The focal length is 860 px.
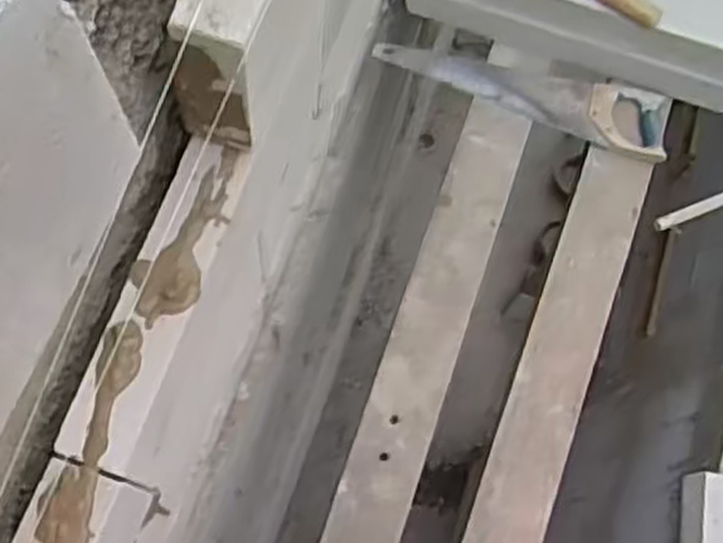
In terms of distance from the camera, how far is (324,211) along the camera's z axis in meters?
1.68

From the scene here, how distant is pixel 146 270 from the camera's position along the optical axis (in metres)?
0.88

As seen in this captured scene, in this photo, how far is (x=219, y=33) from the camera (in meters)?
0.75

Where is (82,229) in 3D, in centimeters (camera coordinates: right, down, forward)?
(-15.5, -2.3, 47.0)

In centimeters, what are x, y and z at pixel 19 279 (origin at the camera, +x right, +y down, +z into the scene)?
(-17.0, 0.4, 41.9)

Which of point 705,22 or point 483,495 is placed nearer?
point 483,495

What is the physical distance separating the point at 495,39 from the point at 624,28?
236 millimetres

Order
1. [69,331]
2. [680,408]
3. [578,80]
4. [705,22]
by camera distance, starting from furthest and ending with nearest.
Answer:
[680,408] > [578,80] > [705,22] > [69,331]

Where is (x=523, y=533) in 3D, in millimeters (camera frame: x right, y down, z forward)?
(248, 403, 1314)

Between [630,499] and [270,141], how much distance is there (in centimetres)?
139.4

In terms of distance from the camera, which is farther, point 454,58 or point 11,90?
point 454,58

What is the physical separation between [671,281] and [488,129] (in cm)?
88.9

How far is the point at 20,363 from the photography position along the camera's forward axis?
17.78 inches

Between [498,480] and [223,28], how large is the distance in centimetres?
86.2

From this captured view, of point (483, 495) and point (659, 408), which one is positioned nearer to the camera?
point (483, 495)

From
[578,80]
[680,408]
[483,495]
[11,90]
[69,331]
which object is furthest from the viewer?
[680,408]

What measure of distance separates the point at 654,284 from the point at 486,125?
956 millimetres

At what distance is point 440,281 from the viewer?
4.742 ft

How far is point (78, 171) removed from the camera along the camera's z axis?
0.44m

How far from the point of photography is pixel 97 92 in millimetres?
423

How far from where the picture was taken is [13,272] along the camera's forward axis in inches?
16.09

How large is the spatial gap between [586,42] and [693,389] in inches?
29.64

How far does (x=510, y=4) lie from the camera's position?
1.54 m
